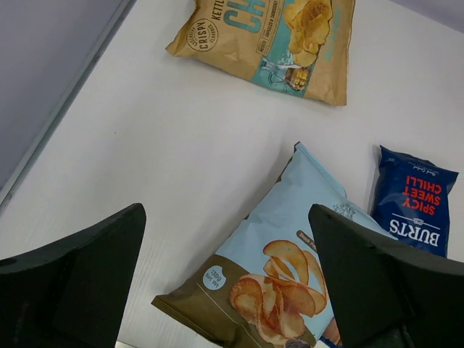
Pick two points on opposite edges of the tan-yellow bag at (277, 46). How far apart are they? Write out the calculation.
Real size ~ 27.3 cm
Edges: (175, 37), (348, 53)
Apparent size = sqrt((348 - 175)**2 + (53 - 37)**2) = 174 px
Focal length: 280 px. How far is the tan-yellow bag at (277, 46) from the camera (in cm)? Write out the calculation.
Distance = focal length * real size / apparent size = 280 * 27.3 / 174 = 43.9 cm
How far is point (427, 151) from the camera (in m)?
0.471
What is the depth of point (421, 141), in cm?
47.5
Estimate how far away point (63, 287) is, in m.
0.078
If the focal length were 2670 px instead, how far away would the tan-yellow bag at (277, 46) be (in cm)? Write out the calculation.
Distance = focal length * real size / apparent size = 2670 * 27.3 / 174 = 418.9 cm
